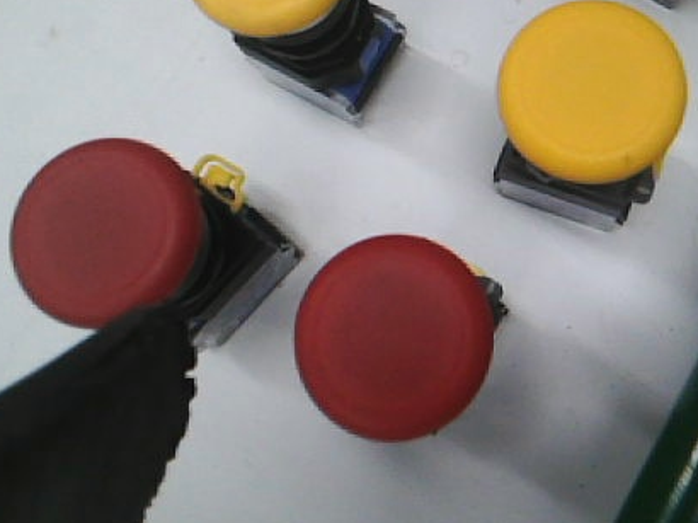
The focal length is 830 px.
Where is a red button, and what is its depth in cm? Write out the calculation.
Position in the image: (395, 317)
Edges: (394, 235), (394, 440)
Apparent size = 440 - 235 = 205 px
Physical size ≈ 3.8 cm
Depth = focal length * physical size / apparent size = 830 * 3.8 / 205 = 15.4 cm
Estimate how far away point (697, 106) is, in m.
0.24
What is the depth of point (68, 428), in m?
0.08
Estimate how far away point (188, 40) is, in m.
0.26
